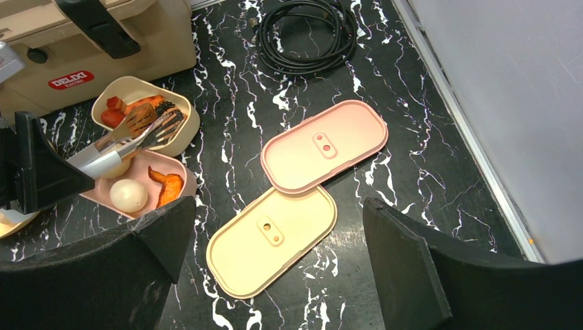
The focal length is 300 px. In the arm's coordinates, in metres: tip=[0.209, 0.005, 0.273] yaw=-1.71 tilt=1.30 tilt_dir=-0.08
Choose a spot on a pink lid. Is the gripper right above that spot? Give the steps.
Pink lid: pixel (339, 137)
Where the gripper would land: (325, 261)
Gap right in the image ≈ 0.030 m
Gap up in the image ≈ 0.175 m
Image right, in the arm's axes = (cos(yaw), sin(yaw)) = (cos(-1.71), sin(-1.71)) = (-0.139, -0.990)
Image up, in the arm's axes = (-sin(yaw), cos(yaw)) = (0.990, -0.139)
Move = gap right * image right + gap up * image up = 0.030 * (-0.139, -0.990) + 0.175 * (0.990, -0.139) = (0.169, -0.054) m
Goal = tip + move = (0.209, 0.005) + (0.169, -0.054) = (0.378, -0.049) m
Length of the move = sqrt(0.169^2 + (-0.054)^2) = 0.177 m
Lined up (within 0.02 m)? 0.177 >= 0.02, so no
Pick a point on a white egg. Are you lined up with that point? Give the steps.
White egg: pixel (128, 192)
Where the gripper would land: (325, 261)
Gap right in the image ≈ -0.275 m
Gap up in the image ≈ 0.098 m
Image right, in the arm's axes = (cos(yaw), sin(yaw)) = (cos(-1.71), sin(-1.71)) = (-0.139, -0.990)
Image up, in the arm's axes = (-sin(yaw), cos(yaw)) = (0.990, -0.139)
Move = gap right * image right + gap up * image up = -0.275 * (-0.139, -0.990) + 0.098 * (0.990, -0.139) = (0.135, 0.259) m
Goal = tip + move = (0.209, 0.005) + (0.135, 0.259) = (0.344, 0.264) m
Length of the move = sqrt(0.135^2 + 0.259^2) = 0.292 m
Lined up (within 0.02 m)? 0.292 >= 0.02, so no
